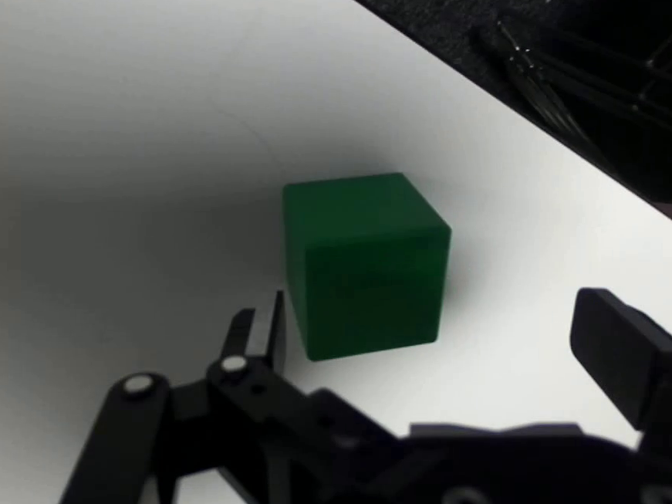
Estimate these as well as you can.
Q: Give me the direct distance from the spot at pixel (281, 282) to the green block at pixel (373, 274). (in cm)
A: 6.5
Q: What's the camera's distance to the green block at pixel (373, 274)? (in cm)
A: 17.8
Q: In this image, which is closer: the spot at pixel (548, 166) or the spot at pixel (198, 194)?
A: spot at pixel (198, 194)
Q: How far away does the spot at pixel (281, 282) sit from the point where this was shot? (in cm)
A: 23.2
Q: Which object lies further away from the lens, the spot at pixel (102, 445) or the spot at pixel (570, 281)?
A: spot at pixel (570, 281)
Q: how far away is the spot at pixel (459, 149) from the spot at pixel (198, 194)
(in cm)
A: 10.8
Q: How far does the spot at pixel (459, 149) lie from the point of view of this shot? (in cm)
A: 22.1
